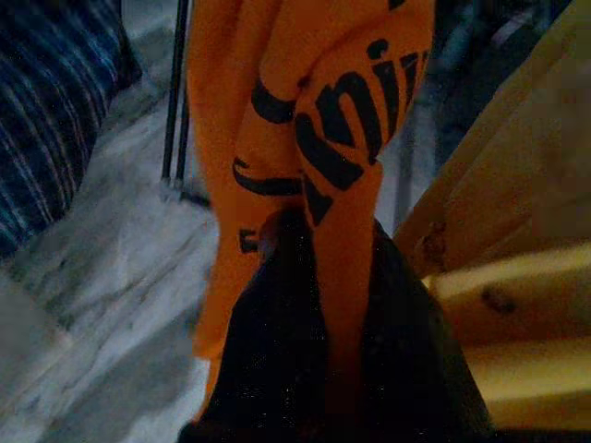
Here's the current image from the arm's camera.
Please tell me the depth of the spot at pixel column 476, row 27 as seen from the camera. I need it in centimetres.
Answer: About 93.8 centimetres.
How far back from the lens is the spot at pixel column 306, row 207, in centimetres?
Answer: Roughly 6.2 centimetres from the viewpoint.
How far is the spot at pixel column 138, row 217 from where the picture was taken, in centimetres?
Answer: I'd estimate 79.4 centimetres.
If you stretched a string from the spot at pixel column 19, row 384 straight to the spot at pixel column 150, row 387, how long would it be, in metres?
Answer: I get 0.210 metres.
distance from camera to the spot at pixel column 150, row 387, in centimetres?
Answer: That's 64.2 centimetres.
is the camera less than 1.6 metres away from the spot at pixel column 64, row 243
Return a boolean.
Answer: true
